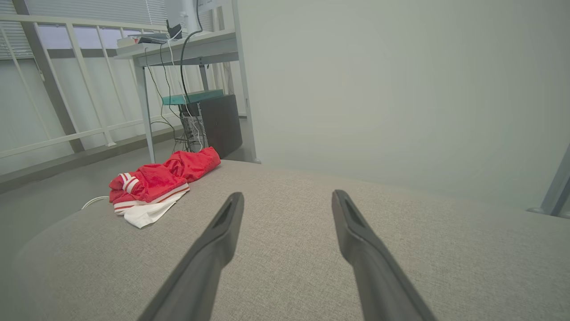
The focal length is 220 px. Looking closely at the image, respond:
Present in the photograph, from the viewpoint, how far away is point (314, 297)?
0.224 metres

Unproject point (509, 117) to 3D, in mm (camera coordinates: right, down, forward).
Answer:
(544, -149, 507)

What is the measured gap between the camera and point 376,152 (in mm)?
714

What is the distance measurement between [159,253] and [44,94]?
2.471 metres

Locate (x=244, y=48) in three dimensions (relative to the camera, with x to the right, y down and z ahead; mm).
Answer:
(-147, -488, 817)

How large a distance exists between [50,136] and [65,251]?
91.05 inches

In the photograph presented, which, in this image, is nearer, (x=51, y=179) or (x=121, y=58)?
(x=121, y=58)

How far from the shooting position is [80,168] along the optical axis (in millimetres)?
1918

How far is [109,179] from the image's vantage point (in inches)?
64.28

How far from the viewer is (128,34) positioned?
2.089 metres

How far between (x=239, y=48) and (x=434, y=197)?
812 mm

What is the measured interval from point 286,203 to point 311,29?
58.1cm

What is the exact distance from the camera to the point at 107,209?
437 mm

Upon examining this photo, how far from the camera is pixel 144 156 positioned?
6.860ft

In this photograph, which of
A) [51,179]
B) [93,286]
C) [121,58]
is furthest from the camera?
[51,179]

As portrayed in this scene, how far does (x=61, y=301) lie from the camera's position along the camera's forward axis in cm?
26.1

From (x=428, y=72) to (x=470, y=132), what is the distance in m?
0.191

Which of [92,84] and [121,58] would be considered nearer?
[121,58]

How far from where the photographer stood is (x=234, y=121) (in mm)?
1963

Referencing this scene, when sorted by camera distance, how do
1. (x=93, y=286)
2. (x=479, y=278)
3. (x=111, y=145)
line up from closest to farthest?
(x=479, y=278), (x=93, y=286), (x=111, y=145)

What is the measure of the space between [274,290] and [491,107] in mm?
660

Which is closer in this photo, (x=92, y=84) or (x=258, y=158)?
(x=258, y=158)

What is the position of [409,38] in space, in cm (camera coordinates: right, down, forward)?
(32.1, -36.3, 55.2)
